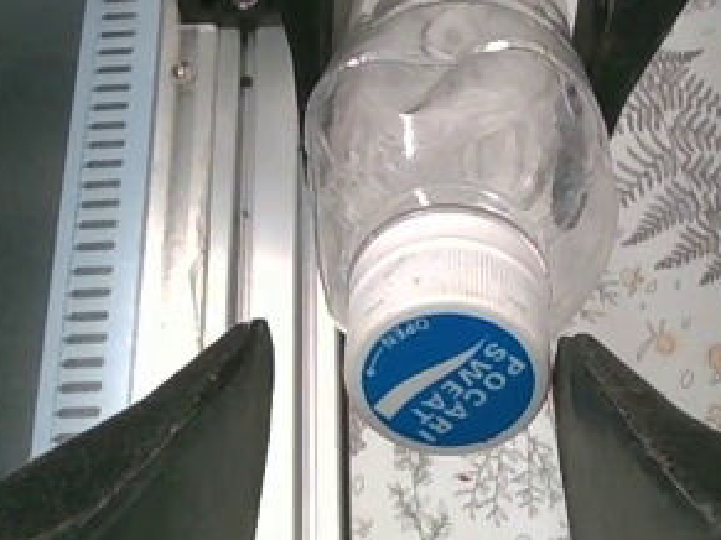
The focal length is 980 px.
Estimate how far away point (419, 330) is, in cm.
13.5
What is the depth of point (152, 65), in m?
0.492
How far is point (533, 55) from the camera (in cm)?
18.2
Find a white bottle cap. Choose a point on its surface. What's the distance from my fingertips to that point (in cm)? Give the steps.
Where the fingertips would meet: pixel (412, 352), depth ~ 14.9 cm
White bottle cap: pixel (449, 298), depth ~ 13.4 cm
Forward = object depth - fingertip depth = 13.4 - 14.9 = -1.5 cm
Right of the fingertips ~ 0.5 cm
Down from the fingertips ~ -0.9 cm
Straight-line distance = sqrt(forward**2 + right**2 + down**2) = sqrt((-1.5)**2 + 0.5**2 + (-0.9)**2) = 1.8 cm
